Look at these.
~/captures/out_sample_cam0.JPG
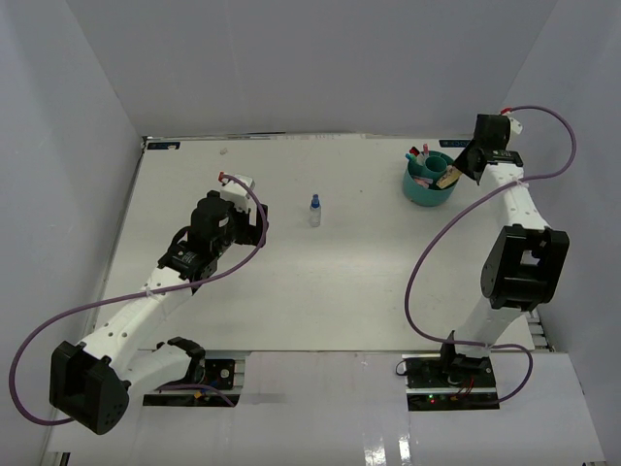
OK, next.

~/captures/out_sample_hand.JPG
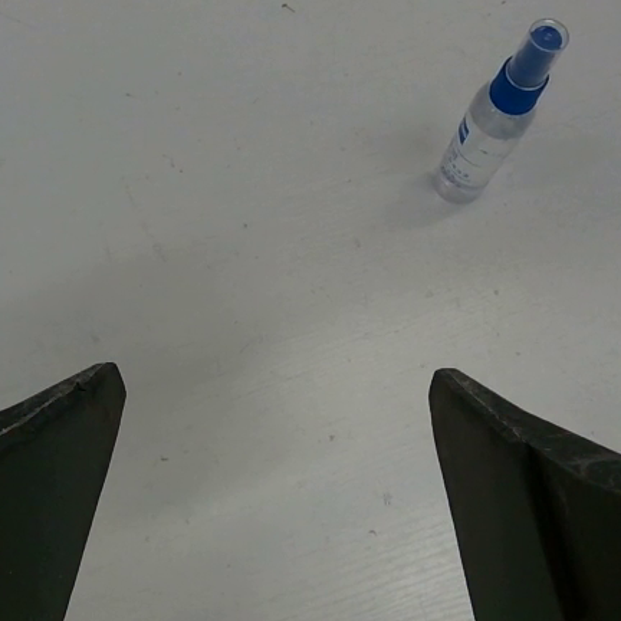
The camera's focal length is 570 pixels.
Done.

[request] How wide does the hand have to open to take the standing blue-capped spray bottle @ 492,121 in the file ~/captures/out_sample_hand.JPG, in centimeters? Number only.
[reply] 3.0
